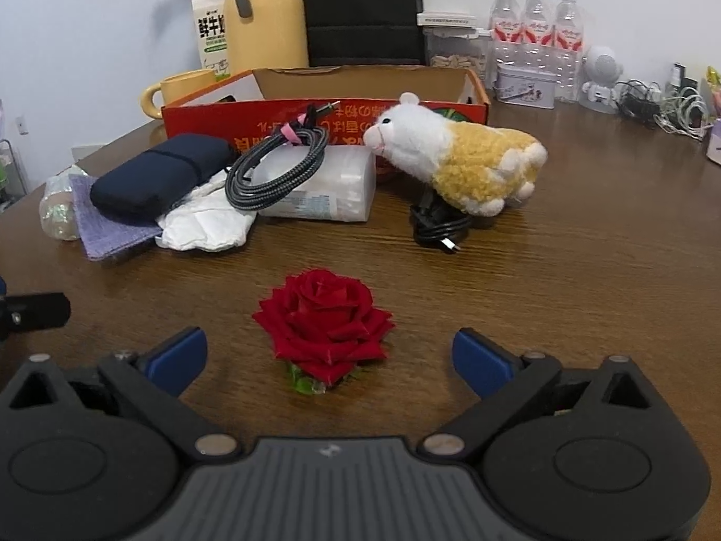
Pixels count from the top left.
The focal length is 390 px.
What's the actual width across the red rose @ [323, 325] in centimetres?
Roughly 4.9 cm

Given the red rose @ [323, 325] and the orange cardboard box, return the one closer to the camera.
The red rose

